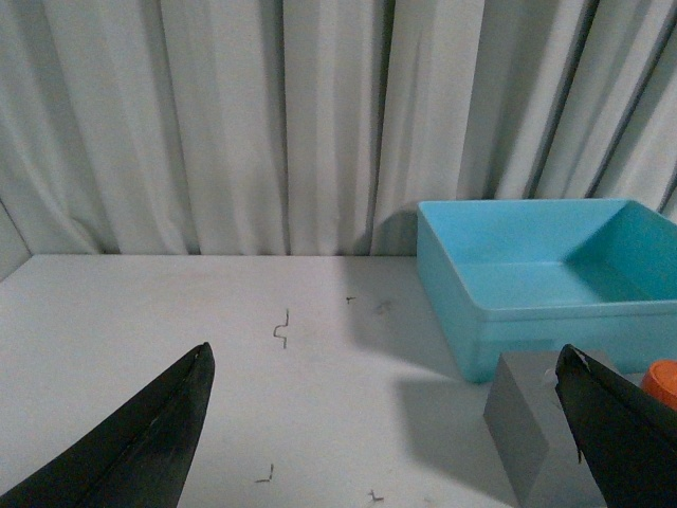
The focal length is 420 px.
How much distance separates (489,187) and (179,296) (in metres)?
0.449

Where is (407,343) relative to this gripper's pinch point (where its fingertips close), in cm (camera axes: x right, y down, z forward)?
(7.0, 7.4, 38.0)

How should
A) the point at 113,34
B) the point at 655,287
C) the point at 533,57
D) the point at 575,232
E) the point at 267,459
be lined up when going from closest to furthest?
the point at 267,459
the point at 113,34
the point at 533,57
the point at 655,287
the point at 575,232

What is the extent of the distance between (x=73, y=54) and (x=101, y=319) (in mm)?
306

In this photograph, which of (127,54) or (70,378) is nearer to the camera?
(70,378)

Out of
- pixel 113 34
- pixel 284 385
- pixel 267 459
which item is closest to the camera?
pixel 267 459

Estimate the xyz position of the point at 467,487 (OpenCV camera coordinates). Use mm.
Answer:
(104, 183, 338)

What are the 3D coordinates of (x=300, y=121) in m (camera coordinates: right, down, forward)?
(-0.045, -0.169, 0.515)

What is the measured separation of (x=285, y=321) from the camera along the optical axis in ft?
1.686

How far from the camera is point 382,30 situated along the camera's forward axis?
18.78 inches

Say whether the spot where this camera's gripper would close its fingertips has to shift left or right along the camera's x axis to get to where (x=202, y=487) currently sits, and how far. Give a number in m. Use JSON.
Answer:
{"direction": "left", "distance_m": 0.117}

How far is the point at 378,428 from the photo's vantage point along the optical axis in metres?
0.387

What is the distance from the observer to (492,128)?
55.1cm

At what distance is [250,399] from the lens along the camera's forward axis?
412mm

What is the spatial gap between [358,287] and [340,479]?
271 millimetres

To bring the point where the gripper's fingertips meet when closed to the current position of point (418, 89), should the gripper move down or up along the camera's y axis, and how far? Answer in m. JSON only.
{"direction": "up", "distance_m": 0.219}

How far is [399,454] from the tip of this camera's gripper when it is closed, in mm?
304

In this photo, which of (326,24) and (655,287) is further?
(655,287)

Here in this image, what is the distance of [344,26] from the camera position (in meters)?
0.466

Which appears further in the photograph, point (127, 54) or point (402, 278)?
point (402, 278)

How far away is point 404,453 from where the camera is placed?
1.193ft

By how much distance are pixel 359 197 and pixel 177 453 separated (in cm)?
51.8

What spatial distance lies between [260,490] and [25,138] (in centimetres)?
51.9

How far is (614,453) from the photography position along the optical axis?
0.266ft

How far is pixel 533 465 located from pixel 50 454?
0.393 metres

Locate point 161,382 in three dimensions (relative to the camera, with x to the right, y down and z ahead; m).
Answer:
(-0.035, 0.024, 0.083)

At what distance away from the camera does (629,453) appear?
77 mm
